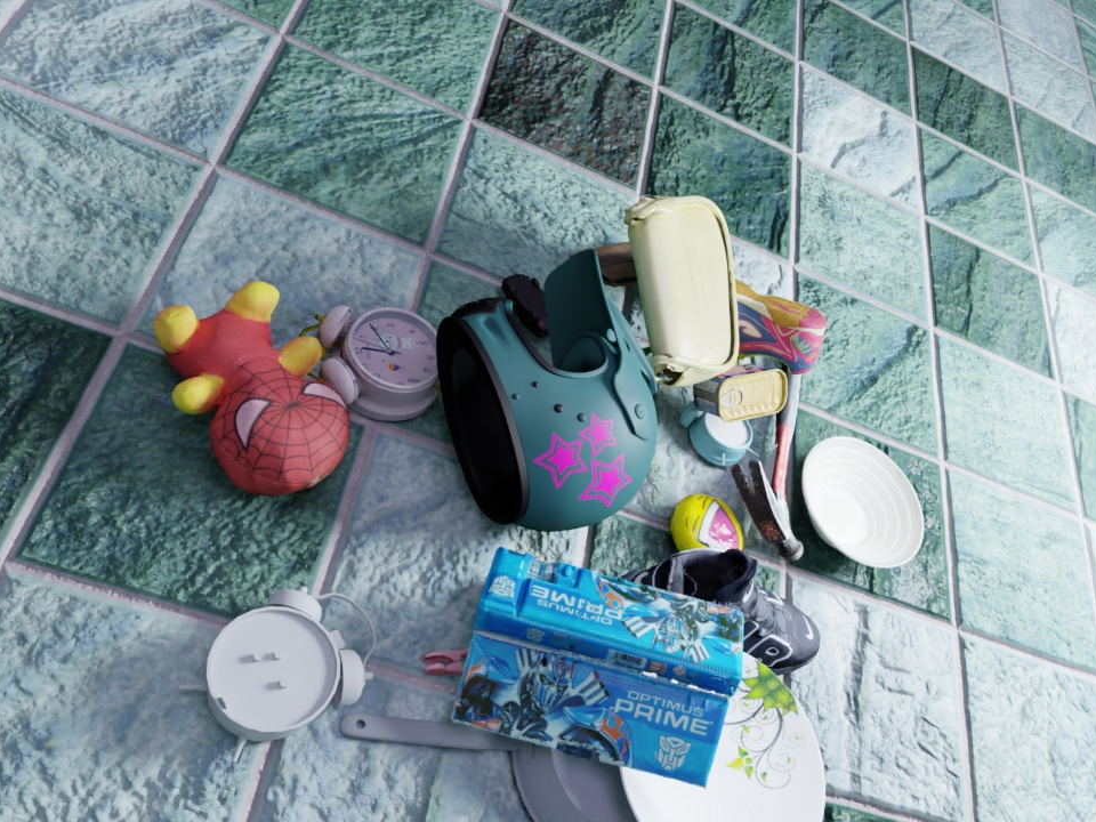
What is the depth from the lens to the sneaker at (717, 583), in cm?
107.8
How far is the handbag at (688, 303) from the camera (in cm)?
119.7
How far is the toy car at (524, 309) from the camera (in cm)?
123.6
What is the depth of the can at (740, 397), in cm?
122.9
